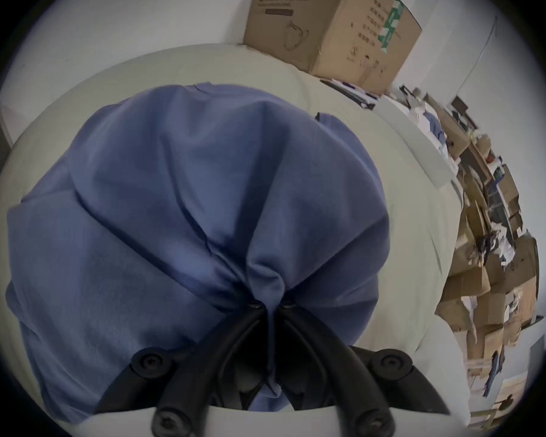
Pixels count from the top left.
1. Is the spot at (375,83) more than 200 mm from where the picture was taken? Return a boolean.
True
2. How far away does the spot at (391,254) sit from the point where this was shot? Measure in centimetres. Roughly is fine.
Somewhere near 15 cm.
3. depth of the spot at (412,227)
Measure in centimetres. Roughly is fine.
Depth: 18 cm.
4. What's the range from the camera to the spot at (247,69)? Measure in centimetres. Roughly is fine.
Roughly 30 cm.
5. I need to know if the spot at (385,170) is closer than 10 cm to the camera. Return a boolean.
False
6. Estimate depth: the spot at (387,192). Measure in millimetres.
Maybe 194 mm.
